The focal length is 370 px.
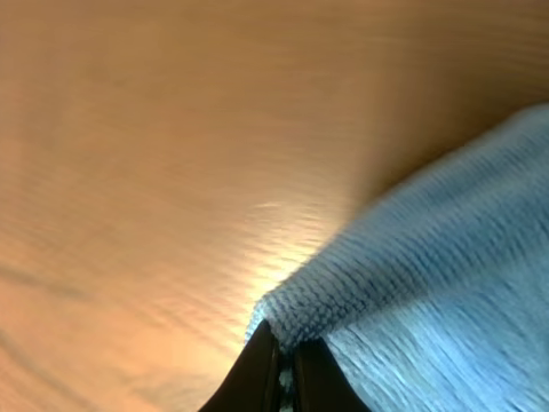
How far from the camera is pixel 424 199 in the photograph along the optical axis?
13.3 centimetres

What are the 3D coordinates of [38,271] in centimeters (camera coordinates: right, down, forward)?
(-14.1, 3.9, 22.4)

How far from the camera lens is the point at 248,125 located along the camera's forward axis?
167 mm

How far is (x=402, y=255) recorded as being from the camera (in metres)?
0.127

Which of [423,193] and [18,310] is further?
[18,310]

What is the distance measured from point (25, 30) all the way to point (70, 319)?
0.165 meters

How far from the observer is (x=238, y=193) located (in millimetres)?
172

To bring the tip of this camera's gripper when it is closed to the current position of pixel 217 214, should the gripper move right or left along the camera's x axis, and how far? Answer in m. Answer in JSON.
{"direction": "left", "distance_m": 0.028}

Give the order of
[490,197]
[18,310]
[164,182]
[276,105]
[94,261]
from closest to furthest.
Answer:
1. [490,197]
2. [276,105]
3. [164,182]
4. [94,261]
5. [18,310]

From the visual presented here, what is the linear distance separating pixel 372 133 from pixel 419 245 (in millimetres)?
49

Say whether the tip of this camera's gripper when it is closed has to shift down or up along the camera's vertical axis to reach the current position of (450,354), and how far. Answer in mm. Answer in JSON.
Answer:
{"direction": "down", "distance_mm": 23}

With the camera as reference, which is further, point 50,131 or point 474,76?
point 50,131

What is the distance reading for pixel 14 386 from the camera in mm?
244

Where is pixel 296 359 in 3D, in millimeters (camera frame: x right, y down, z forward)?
(4, 30, 73)

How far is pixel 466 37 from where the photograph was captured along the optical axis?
0.133 meters

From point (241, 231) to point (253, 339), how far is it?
0.314ft

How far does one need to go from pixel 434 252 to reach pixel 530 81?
0.069 meters

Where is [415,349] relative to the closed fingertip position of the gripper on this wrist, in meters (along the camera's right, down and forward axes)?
(0.053, 0.022, 0.047)

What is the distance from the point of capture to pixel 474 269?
12.9 cm

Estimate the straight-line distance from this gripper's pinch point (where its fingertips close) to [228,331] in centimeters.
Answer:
9.5

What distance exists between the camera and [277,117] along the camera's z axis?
6.36 inches

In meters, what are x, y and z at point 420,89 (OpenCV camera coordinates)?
(0.056, -0.045, 0.141)

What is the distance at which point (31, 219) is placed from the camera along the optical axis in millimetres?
221

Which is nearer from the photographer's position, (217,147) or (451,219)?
(451,219)

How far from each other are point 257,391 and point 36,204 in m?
0.211

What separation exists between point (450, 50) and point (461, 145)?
3.5cm

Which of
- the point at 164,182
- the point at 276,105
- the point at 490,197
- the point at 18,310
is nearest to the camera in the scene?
the point at 490,197
